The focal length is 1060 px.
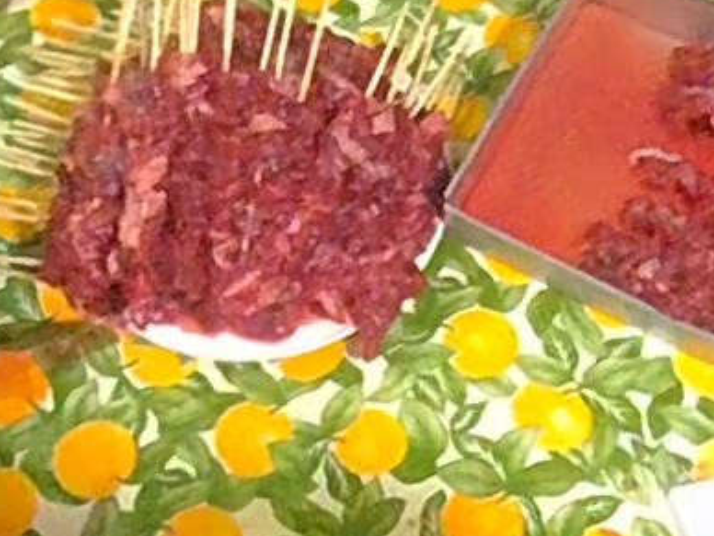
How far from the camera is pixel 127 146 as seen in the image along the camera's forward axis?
2.008 feet

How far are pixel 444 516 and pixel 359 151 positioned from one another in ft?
0.72

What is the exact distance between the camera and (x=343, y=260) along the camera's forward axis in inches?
25.31

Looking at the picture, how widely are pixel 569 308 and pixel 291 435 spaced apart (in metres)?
0.19

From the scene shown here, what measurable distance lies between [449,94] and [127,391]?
0.29 m

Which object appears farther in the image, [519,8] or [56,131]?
[519,8]

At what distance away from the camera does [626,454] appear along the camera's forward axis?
2.089ft

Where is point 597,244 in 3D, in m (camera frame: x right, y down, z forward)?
(0.157, -0.015, 0.684)

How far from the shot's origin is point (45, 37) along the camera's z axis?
0.76m

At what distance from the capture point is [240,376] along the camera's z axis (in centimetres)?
67.1

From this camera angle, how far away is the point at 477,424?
649 millimetres

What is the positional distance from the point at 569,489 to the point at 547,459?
2.1 centimetres

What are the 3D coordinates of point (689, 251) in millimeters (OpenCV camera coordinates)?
(210, -10, 660)

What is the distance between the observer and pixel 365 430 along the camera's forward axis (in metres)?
0.65

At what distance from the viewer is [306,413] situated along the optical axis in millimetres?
657

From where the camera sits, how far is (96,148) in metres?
0.62

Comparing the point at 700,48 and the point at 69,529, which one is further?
the point at 700,48

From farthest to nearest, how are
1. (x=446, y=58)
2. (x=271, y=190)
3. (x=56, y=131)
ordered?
(x=446, y=58)
(x=56, y=131)
(x=271, y=190)

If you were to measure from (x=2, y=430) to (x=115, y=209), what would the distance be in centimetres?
15.5

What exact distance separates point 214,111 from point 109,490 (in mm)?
231

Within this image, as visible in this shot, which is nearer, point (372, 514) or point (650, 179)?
point (372, 514)

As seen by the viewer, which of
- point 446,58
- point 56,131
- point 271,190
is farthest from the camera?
point 446,58

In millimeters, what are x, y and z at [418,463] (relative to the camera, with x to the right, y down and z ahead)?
(37, 116, 642)
